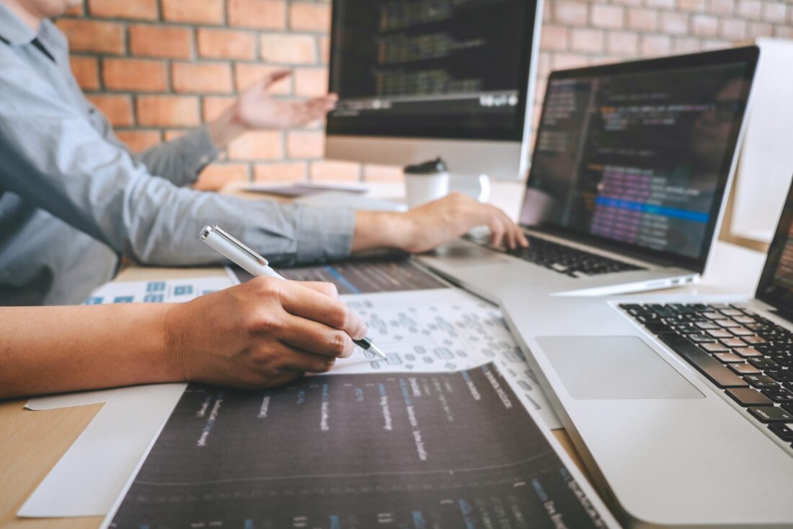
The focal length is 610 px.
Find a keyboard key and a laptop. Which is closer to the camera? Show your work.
Keyboard key: at (703, 362), depth ≈ 39.9 cm
Laptop: at (619, 180), depth ≈ 69.8 cm
Compare the depths: 39.9 < 69.8
Answer: keyboard key
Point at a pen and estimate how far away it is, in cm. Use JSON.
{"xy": [257, 267], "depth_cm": 43.8}
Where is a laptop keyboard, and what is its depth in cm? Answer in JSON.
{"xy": [561, 258], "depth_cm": 65.4}
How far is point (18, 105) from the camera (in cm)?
59.6
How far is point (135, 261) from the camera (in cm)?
66.8
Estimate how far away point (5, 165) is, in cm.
61.7
